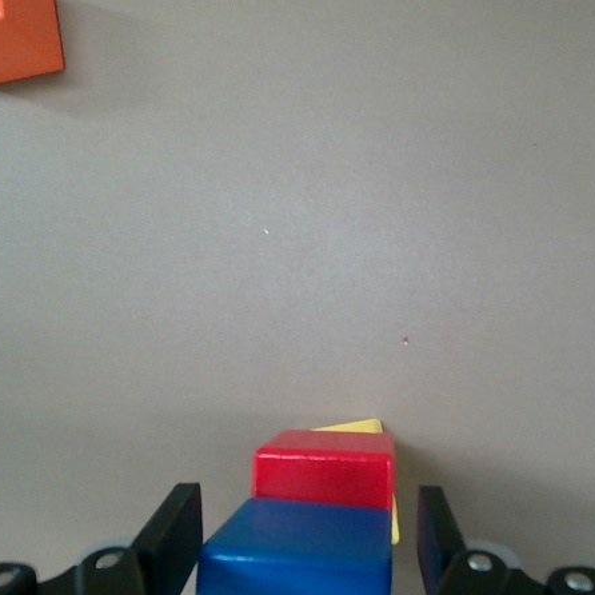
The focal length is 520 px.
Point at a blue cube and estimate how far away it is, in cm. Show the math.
Location: (296, 567)
Opposite edges: (199, 569), (390, 569)
Span in pixels = 390 - 199 = 191 px
Real span ≈ 4.9 cm
Depth = focal length × real span / span in pixels = 520 × 4.9 / 191 = 13.3 cm
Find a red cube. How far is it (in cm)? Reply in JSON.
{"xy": [324, 468], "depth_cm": 17.2}
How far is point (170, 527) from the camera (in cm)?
12.9
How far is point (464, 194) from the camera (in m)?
0.28
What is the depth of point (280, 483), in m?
0.17
